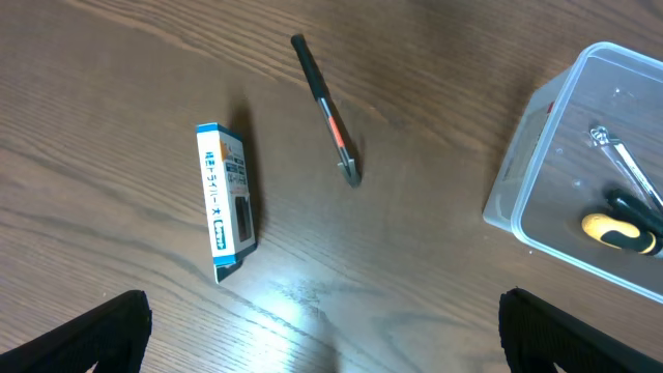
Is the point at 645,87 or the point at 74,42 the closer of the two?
the point at 645,87

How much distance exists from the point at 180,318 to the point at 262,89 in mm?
283

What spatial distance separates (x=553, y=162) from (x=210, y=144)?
36.8 centimetres

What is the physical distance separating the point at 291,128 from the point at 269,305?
0.20 meters

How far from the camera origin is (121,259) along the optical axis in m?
0.39

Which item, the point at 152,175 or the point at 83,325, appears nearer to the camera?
the point at 83,325

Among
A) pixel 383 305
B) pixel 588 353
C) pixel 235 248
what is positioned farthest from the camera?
pixel 383 305

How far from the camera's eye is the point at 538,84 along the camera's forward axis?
38.1 cm

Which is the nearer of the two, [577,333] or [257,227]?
[577,333]

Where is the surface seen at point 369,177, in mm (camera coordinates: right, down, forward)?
(40, -10, 385)

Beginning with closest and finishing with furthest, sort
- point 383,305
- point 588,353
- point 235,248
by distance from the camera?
point 588,353 < point 235,248 < point 383,305

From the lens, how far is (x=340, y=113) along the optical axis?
0.39 meters

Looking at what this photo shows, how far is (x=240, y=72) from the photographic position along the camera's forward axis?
0.39 meters

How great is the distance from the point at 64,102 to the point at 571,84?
1.765ft

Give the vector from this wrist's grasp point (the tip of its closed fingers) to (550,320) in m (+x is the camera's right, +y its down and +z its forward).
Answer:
(0.047, -0.005, -0.025)

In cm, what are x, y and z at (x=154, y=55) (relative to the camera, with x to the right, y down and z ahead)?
(-21.3, -15.6, 39.7)

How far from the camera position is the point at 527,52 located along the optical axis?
0.38 m

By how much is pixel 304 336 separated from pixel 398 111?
0.28 meters

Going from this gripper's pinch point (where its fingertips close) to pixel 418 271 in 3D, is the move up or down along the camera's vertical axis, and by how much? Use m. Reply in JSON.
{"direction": "down", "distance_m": 0.063}

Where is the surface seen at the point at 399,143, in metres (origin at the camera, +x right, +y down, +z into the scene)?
(0.075, -0.049, 0.384)

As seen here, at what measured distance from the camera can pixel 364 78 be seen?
0.39 meters

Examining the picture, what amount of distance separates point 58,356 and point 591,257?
463 millimetres

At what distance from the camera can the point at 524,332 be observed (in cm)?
7.7

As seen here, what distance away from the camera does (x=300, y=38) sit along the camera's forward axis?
38.9 cm

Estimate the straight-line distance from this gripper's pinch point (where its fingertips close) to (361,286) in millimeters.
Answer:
299

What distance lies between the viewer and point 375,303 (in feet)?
1.25

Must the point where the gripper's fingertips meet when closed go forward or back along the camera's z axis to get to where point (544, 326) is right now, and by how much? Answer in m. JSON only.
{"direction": "back", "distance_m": 0.025}
